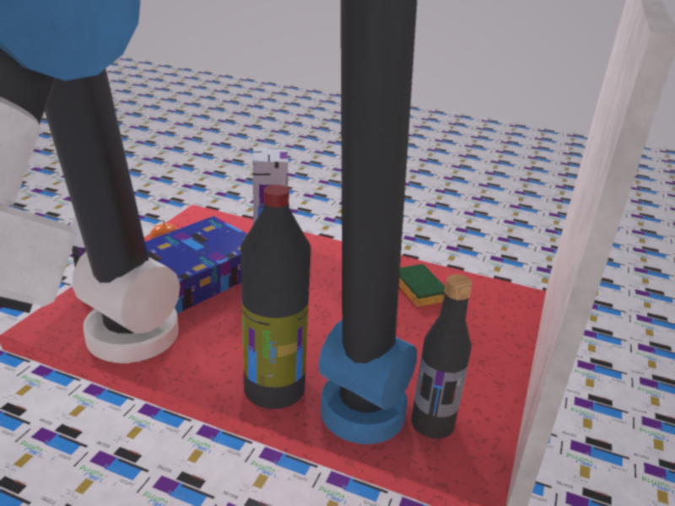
Input: The bottle at x=444, y=363 — depth in centimetres?
Output: 75.5
Input: When you look at this photo, can you tell me which of the two, point x=52, y=38 or the sponge at x=421, y=285, is positioned farther away from the camera that took it?
Output: sponge at x=421, y=285
Input: At what distance from the camera does point x=159, y=253 appear in centimetres?
Output: 107.3
Input: I need to know which of point x=180, y=218 and point x=373, y=298 is farther from the camera.
Output: point x=180, y=218
Input: Depth-wise, which is further back, point x=59, y=347 or point x=78, y=15?
Output: point x=59, y=347
